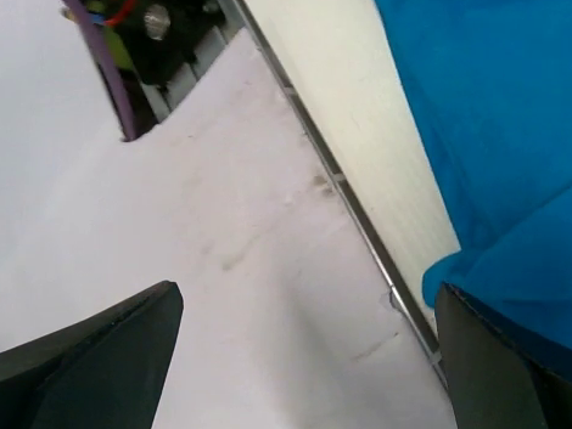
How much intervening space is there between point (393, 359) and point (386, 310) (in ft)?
0.07

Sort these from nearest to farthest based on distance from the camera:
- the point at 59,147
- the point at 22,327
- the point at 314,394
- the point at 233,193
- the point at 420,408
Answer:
the point at 420,408
the point at 314,394
the point at 233,193
the point at 59,147
the point at 22,327

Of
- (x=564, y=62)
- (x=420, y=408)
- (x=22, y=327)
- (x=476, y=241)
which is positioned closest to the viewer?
(x=564, y=62)

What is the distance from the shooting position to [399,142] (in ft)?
0.69

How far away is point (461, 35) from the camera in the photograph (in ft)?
0.61

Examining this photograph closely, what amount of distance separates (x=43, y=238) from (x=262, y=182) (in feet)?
0.82

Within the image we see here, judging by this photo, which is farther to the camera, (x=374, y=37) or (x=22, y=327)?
(x=22, y=327)

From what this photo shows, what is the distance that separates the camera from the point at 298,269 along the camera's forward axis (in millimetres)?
244

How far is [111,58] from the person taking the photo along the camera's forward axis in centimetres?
31.5

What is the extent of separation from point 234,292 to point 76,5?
0.20 metres

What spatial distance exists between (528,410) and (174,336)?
0.335 feet

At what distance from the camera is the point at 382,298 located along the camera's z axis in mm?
215

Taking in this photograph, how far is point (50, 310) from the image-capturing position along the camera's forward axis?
0.41 meters

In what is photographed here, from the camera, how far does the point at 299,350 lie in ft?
0.81

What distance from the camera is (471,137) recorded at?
0.603ft

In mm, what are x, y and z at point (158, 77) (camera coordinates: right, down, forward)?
(-77, -83, 302)

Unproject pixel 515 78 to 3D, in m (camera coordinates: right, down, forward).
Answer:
(0.086, -0.051, 0.174)

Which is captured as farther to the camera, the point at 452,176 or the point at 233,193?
the point at 233,193

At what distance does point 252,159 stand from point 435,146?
102 millimetres

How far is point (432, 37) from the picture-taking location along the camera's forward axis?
0.19 metres

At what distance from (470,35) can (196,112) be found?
6.27 inches

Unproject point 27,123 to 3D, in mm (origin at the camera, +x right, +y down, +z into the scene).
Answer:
(-214, -75, 419)

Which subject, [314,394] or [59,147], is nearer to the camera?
[314,394]
